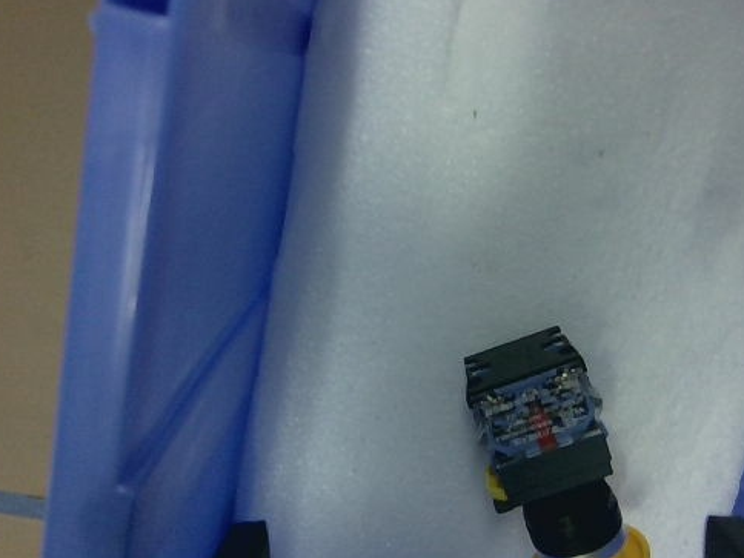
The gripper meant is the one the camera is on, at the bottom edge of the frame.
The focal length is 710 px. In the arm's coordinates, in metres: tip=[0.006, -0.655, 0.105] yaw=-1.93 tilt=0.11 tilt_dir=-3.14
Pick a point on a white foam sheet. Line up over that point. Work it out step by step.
White foam sheet: pixel (597, 123)
Going straight down, the gripper lands at: (455, 406)
Offset right in the picture ≈ 0.044 m
Offset up in the picture ≈ 0.089 m
Picture right, in the arm's axes = (cos(yaw), sin(yaw)) = (cos(-1.93), sin(-1.93)) = (-0.352, -0.936)
Picture up, in the arm's axes = (-sin(yaw), cos(yaw)) = (0.936, -0.352)
Move = offset right × picture right + offset up × picture up = 0.044 × (-0.352, -0.936) + 0.089 × (0.936, -0.352) = (0.068, -0.073) m
Target = tip + move = (0.006, -0.655) + (0.068, -0.073) = (0.074, -0.728) m
Distance to move = √(0.068² + (-0.073)²) = 0.100 m
Lined up before the move (within 0.02 m)? 0.100 ≥ 0.02, so no
